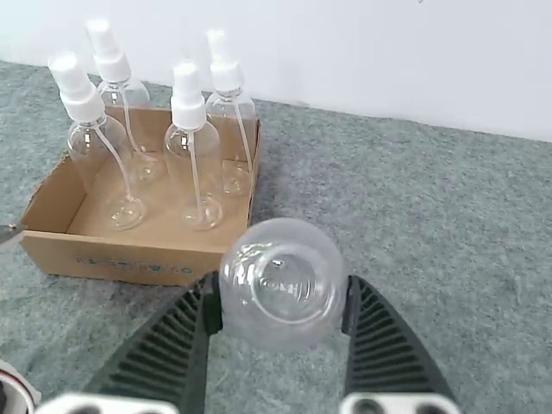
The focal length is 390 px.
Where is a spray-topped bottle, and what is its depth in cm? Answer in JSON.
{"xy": [122, 90], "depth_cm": 30.4}
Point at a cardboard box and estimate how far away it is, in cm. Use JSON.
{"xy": [67, 241], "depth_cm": 26.3}
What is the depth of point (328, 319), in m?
0.124
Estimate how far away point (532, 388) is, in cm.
26.5
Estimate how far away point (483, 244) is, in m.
0.344
